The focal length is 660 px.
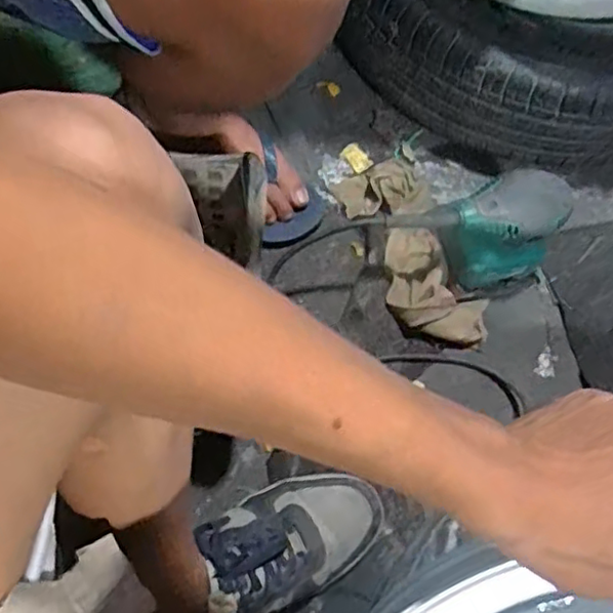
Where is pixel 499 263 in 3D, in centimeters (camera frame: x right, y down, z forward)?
(20.1, -4.4, 68.4)

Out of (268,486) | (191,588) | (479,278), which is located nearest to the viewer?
(191,588)

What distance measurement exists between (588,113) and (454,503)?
0.57 meters

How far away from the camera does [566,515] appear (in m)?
0.26

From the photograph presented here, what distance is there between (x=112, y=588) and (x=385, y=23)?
2.037 ft

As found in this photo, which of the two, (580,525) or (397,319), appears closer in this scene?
(580,525)

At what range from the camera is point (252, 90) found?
0.44 m

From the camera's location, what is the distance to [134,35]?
15.66 inches

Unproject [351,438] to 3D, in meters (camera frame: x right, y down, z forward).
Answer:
(0.016, 0.046, 0.231)

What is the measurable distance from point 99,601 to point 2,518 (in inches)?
4.09

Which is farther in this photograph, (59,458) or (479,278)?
(479,278)

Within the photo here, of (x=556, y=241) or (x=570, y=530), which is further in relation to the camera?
(x=556, y=241)

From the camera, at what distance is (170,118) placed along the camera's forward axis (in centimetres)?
68.0

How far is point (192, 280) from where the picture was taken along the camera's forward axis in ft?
0.69

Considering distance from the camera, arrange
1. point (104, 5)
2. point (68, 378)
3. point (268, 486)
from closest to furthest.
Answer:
1. point (68, 378)
2. point (104, 5)
3. point (268, 486)

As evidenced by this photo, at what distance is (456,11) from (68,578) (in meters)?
0.61

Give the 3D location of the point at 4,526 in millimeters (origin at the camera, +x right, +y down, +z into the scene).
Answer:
(-140, 102, 305)

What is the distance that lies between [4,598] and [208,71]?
0.32m

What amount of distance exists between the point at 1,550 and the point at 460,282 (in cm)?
51.9

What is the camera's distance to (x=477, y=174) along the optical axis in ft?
2.59

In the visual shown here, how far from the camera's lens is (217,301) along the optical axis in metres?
0.21

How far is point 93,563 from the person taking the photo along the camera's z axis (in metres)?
0.38

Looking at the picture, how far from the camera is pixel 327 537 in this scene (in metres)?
0.58
